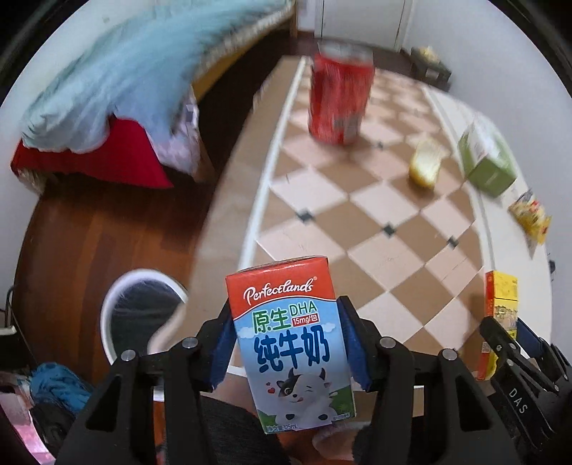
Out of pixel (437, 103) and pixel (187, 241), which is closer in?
Pixel (437, 103).
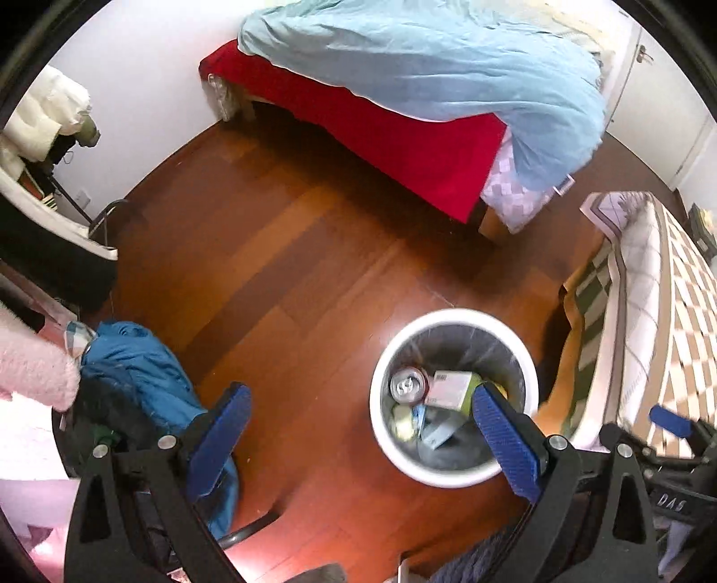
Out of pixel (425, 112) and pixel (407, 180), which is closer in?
Pixel (425, 112).
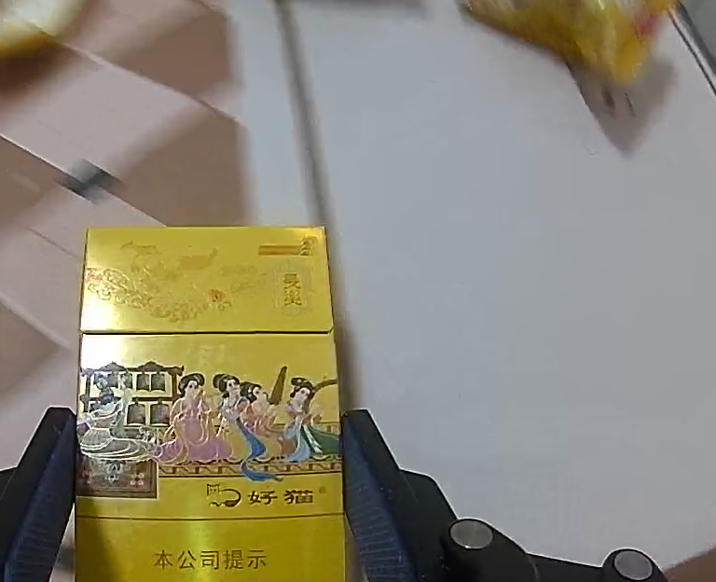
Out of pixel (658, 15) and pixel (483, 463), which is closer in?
Pixel (483, 463).
